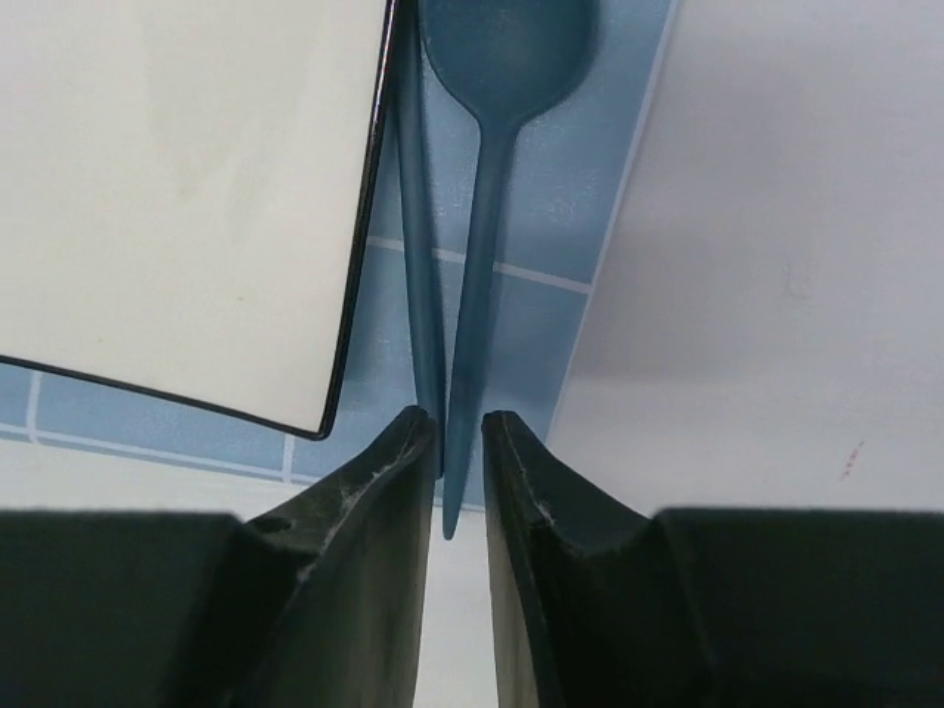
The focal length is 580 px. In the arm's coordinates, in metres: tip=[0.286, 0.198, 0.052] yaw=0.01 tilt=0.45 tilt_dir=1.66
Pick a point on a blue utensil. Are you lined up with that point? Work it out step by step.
Blue utensil: pixel (424, 306)
Where the gripper would land: (463, 371)
Gap right in the image ≈ -0.012 m
Gap up in the image ≈ 0.021 m
Image right, in the arm's axes = (cos(yaw), sin(yaw)) = (cos(0.01), sin(0.01)) = (1.000, 0.010)
Image up, in the arm's axes = (-sin(yaw), cos(yaw)) = (-0.010, 1.000)
Move = gap right × image right + gap up × image up = -0.012 × (1.000, 0.010) + 0.021 × (-0.010, 1.000) = (-0.012, 0.021) m
New position = tip + move = (0.286, 0.198) + (-0.012, 0.021) = (0.274, 0.219) m
Distance to move = √((-0.012)² + 0.021²) = 0.024 m
Lined up (within 0.02 m)? 0.024 ≥ 0.02, so no
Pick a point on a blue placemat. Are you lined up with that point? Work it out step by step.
Blue placemat: pixel (575, 154)
Where the gripper would land: (463, 371)
Gap right in the image ≈ 0.029 m
Gap up in the image ≈ 0.063 m
Image right, in the arm's axes = (cos(yaw), sin(yaw)) = (cos(0.01), sin(0.01)) = (1.000, 0.010)
Image up, in the arm's axes = (-sin(yaw), cos(yaw)) = (-0.010, 1.000)
Move = gap right × image right + gap up × image up = 0.029 × (1.000, 0.010) + 0.063 × (-0.010, 1.000) = (0.028, 0.063) m
New position = tip + move = (0.286, 0.198) + (0.028, 0.063) = (0.314, 0.261) m
Distance to move = √(0.028² + 0.063²) = 0.069 m
Lined up (within 0.02 m)? 0.069 ≥ 0.02, so no
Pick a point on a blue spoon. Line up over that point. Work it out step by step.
Blue spoon: pixel (509, 58)
Where the gripper would land: (463, 371)
Gap right in the image ≈ 0.011 m
Gap up in the image ≈ 0.086 m
Image right, in the arm's axes = (cos(yaw), sin(yaw)) = (cos(0.01), sin(0.01)) = (1.000, 0.010)
Image up, in the arm's axes = (-sin(yaw), cos(yaw)) = (-0.010, 1.000)
Move = gap right × image right + gap up × image up = 0.011 × (1.000, 0.010) + 0.086 × (-0.010, 1.000) = (0.010, 0.086) m
New position = tip + move = (0.286, 0.198) + (0.010, 0.086) = (0.296, 0.284) m
Distance to move = √(0.010² + 0.086²) = 0.087 m
Already lined up (within 0.02 m)? 0.087 ≥ 0.02, so no
